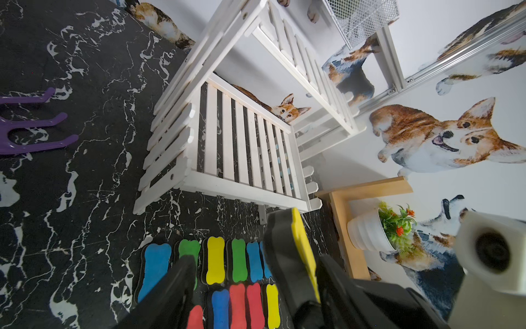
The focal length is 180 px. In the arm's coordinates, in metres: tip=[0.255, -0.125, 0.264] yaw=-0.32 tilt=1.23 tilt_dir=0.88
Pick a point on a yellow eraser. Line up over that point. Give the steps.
Yellow eraser: at (216, 242)
Going straight down, the gripper lands at: (119, 283)
Offset right in the picture ~ 0.130 m
Offset up in the picture ~ 0.063 m
Picture right, in the arm's axes = (cos(yaw), sin(yaw)) = (cos(-0.32), sin(-0.32)) = (0.949, -0.315)
Picture up, in the arm's axes = (-sin(yaw), cos(yaw)) = (0.315, 0.949)
Move = offset right * picture right + offset up * picture up = 0.130 * (0.949, -0.315) + 0.063 * (0.315, 0.949) = (0.143, 0.019) m
New position = tip + move = (0.255, -0.125) + (0.143, 0.019) = (0.398, -0.106) m
Length of the move = sqrt(0.143**2 + 0.019**2) = 0.144 m
Already lined up (within 0.02 m)? 0.144 >= 0.02, so no
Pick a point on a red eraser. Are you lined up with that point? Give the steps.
Red eraser: at (253, 289)
Going straight down, the gripper lands at: (119, 283)
Offset right in the picture ~ 0.227 m
Offset up in the picture ~ -0.004 m
Picture right, in the arm's axes = (cos(yaw), sin(yaw)) = (cos(-0.32), sin(-0.32)) = (0.949, -0.315)
Picture up, in the arm's axes = (-sin(yaw), cos(yaw)) = (0.315, 0.949)
Move = offset right * picture right + offset up * picture up = 0.227 * (0.949, -0.315) + (-0.004) * (0.315, 0.949) = (0.214, -0.075) m
New position = tip + move = (0.255, -0.125) + (0.214, -0.075) = (0.469, -0.200) m
Length of the move = sqrt(0.214**2 + (-0.075)**2) = 0.227 m
Lined up (within 0.02 m)? 0.227 >= 0.02, so no
